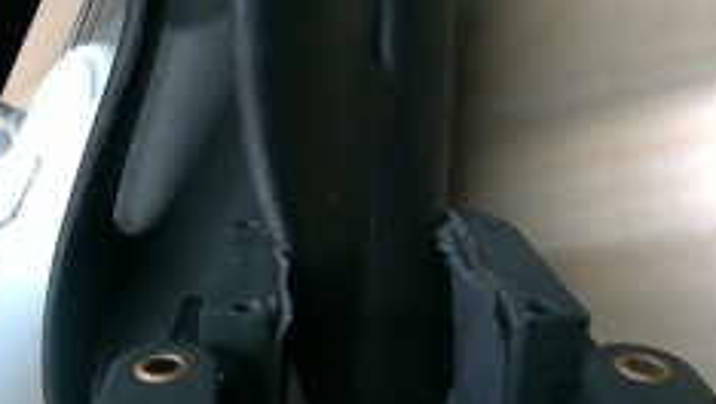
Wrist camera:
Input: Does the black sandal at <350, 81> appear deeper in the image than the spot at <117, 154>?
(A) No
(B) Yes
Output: (A) No
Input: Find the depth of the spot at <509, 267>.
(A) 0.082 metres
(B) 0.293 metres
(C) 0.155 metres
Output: (A) 0.082 metres
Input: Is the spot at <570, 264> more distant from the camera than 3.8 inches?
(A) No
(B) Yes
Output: (B) Yes
